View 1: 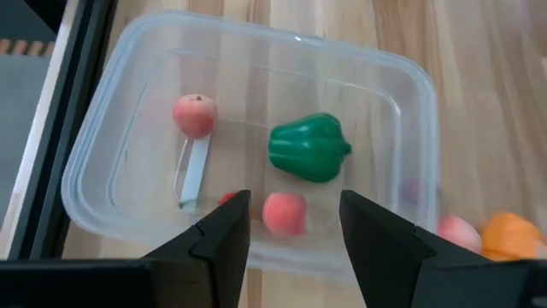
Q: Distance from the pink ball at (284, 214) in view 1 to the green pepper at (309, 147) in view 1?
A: 4.7 centimeters
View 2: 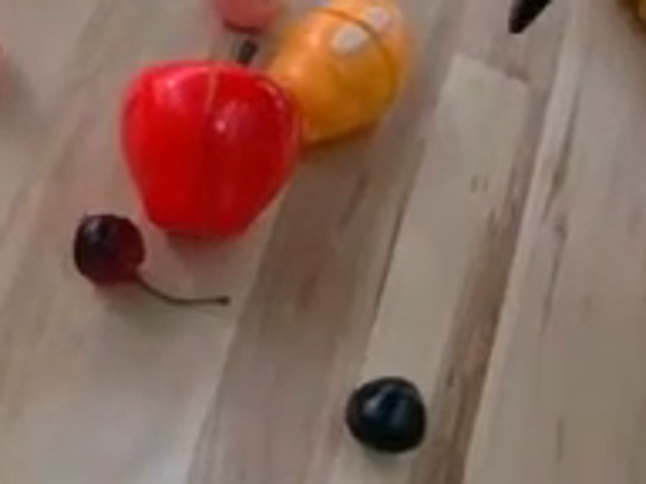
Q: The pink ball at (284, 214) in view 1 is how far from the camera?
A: 18.2 centimeters
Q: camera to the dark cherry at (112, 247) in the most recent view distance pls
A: 33.6 centimeters
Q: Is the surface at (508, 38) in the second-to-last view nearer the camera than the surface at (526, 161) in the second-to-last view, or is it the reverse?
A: the surface at (526, 161) in the second-to-last view
